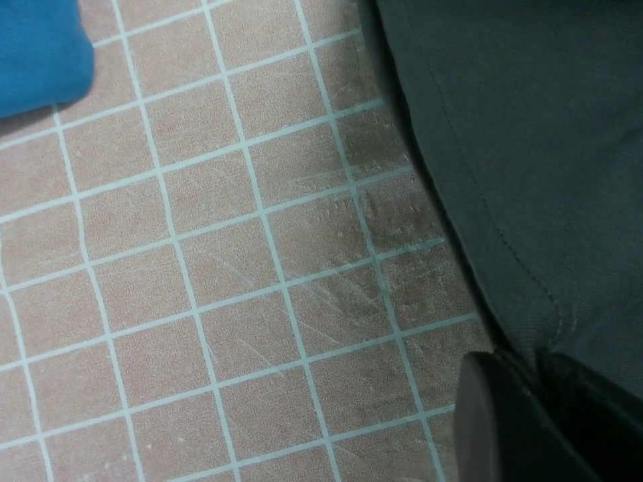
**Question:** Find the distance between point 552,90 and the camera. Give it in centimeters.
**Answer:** 29.8 centimeters

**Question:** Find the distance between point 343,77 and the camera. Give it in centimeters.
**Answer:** 31.6 centimeters

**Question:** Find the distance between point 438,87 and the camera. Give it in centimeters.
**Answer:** 30.8 centimeters

